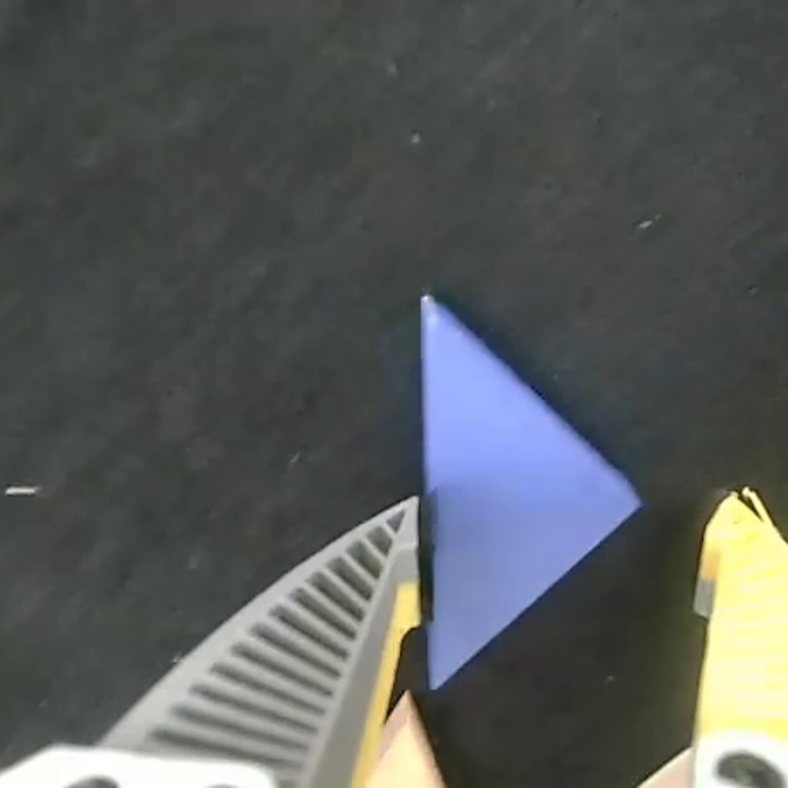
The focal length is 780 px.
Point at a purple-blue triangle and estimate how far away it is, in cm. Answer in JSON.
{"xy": [526, 499], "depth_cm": 12.7}
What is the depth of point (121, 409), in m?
0.117
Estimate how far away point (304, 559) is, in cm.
12.9
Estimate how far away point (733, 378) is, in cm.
12.5
